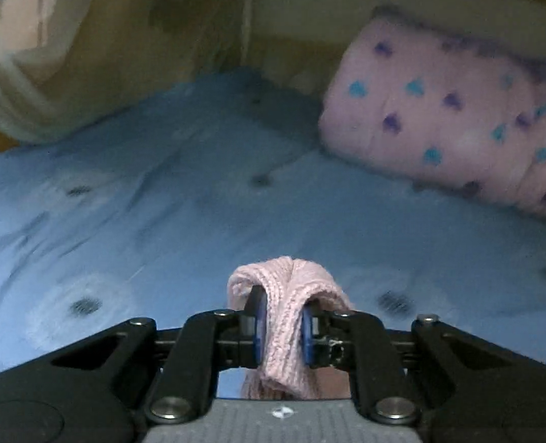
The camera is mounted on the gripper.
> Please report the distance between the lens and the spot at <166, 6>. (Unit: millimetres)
approximately 948 millimetres
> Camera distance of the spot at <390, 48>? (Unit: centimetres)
approximately 75.5 centimetres
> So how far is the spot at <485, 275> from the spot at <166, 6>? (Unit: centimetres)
approximately 105.1 centimetres
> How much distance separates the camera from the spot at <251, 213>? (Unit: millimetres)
approximately 637 millimetres
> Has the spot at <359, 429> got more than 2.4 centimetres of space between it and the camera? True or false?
true
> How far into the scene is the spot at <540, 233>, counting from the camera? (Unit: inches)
approximately 27.4 inches
